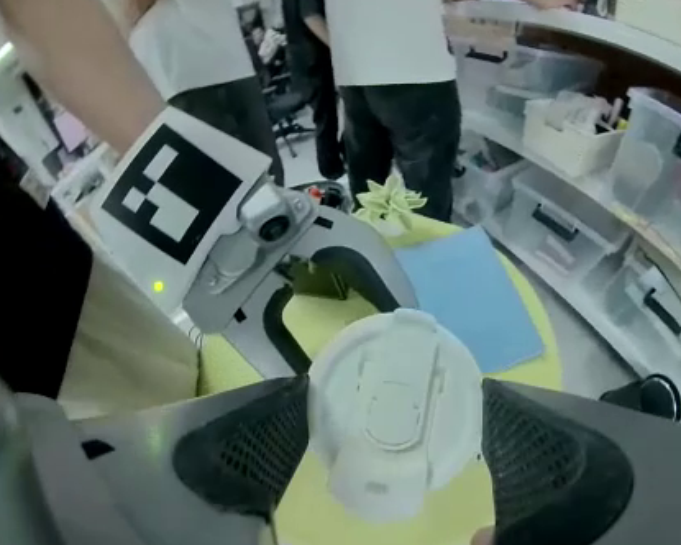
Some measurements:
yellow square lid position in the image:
no yellow square lid visible
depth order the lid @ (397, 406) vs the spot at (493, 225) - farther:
spot at (493, 225)
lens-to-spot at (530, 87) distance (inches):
22
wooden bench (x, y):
not in the image
